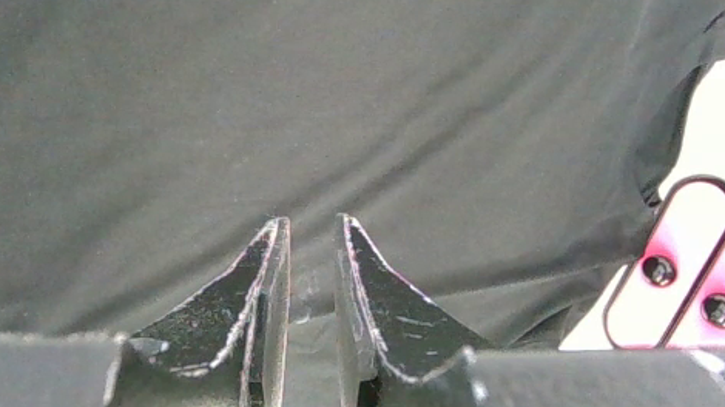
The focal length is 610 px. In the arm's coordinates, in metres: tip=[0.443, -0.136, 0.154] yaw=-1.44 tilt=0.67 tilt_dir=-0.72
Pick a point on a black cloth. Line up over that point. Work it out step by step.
Black cloth: pixel (141, 20)
Going straight down, the gripper lands at: (144, 77)
Offset right in the image: about 0.001 m
Offset up in the image: about 0.024 m
Image right, in the arm's axes = (cos(yaw), sin(yaw)) = (cos(-1.44), sin(-1.44)) = (0.130, -0.991)
Image up, in the arm's axes = (-sin(yaw), cos(yaw)) = (0.991, 0.130)
Move = offset right * image right + offset up * image up = 0.001 * (0.130, -0.991) + 0.024 * (0.991, 0.130) = (0.024, 0.002) m
Goal = tip + move = (0.443, -0.136) + (0.024, 0.002) = (0.467, -0.134) m
Distance to move = sqrt(0.024^2 + 0.002^2) = 0.024 m
Lined up to begin with (within 0.02 m)? 0.024 >= 0.02, so no
